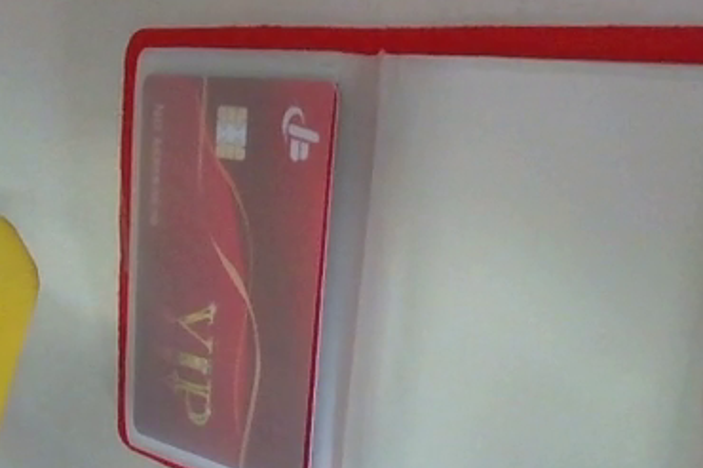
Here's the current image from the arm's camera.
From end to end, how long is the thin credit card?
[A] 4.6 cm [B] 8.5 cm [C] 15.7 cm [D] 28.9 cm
[B]
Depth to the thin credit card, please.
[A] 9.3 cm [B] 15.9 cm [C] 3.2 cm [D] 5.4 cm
[B]
